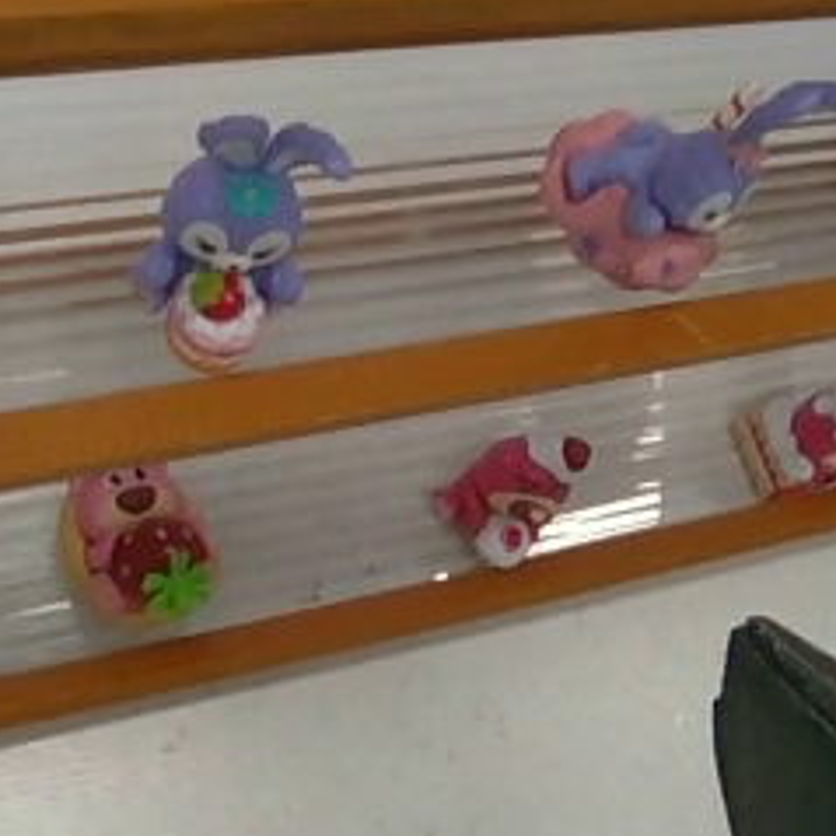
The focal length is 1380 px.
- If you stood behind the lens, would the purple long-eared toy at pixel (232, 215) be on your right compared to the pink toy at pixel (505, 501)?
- No.
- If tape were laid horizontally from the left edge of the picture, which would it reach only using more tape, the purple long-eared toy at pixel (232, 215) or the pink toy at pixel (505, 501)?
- The pink toy.
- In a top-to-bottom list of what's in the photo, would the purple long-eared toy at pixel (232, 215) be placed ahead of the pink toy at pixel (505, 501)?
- Yes.
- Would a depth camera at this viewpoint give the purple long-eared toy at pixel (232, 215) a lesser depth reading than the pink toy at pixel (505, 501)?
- Yes.
